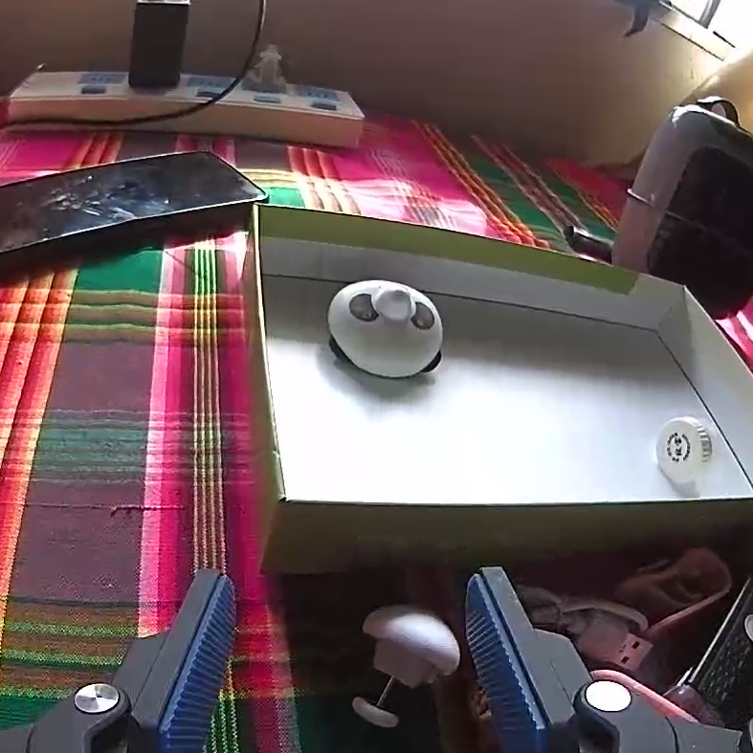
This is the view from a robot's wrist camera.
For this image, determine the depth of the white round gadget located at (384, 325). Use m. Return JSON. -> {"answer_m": 0.217}
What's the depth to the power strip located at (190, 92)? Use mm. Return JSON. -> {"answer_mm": 351}
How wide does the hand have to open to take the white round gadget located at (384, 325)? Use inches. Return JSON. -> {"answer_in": 1.8}
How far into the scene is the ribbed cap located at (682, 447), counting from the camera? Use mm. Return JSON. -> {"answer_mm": 216}
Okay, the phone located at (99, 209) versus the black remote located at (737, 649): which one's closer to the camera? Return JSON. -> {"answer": "black remote"}
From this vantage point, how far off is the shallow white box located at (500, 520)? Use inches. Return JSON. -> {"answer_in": 6.0}
